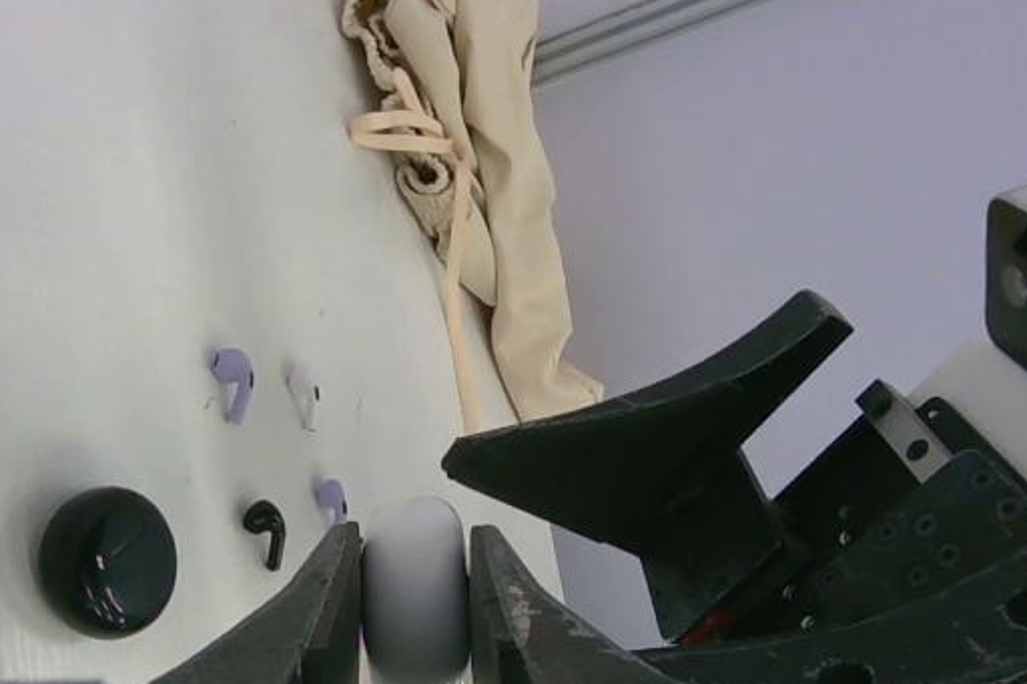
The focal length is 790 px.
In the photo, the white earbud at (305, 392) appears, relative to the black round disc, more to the right.
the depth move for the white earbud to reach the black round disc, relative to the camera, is closer
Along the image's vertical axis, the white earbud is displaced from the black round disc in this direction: up.
